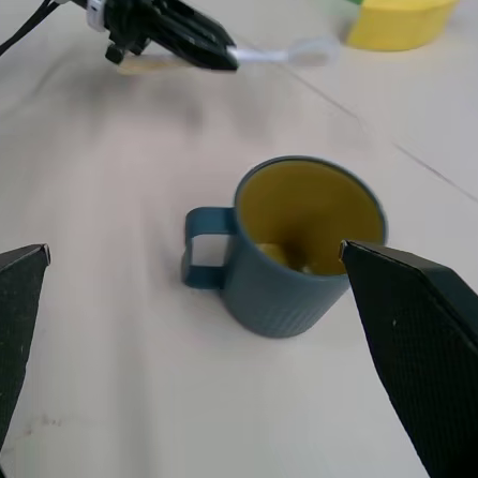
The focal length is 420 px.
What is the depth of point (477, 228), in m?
0.334
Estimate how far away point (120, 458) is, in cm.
22.8
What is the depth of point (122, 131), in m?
0.367
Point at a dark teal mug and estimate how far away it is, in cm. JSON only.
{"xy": [279, 271], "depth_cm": 20.4}
